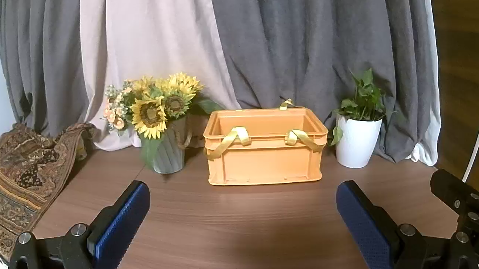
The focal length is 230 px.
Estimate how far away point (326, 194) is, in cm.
50.3
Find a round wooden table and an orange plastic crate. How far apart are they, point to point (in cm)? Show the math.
Round wooden table: pixel (238, 239), depth ≈ 39.0 cm
Orange plastic crate: pixel (264, 158), depth ≈ 52.8 cm
Offset across the image ≈ 14.9 cm
Depth offset = 52.8 - 39.0 = 13.8 cm
Distance = √(offset across the image² + depth offset²) = √(14.9² + 13.8²) = 20.3 cm
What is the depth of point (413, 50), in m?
0.47
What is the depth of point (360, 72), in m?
0.61
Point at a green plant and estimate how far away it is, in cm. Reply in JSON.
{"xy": [358, 136], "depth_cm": 54.9}
